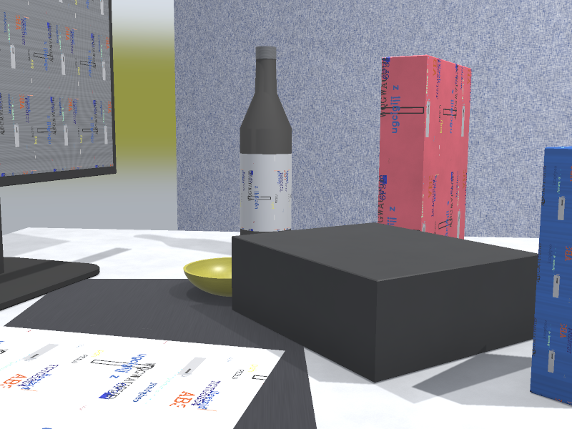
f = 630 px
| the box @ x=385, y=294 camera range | 456 millimetres |
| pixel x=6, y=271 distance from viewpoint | 772 millimetres |
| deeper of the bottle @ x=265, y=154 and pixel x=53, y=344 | the bottle @ x=265, y=154 |
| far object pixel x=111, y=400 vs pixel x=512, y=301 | pixel x=512, y=301 |
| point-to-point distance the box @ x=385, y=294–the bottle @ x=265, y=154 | 462 millimetres |
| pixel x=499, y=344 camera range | 535 millimetres |
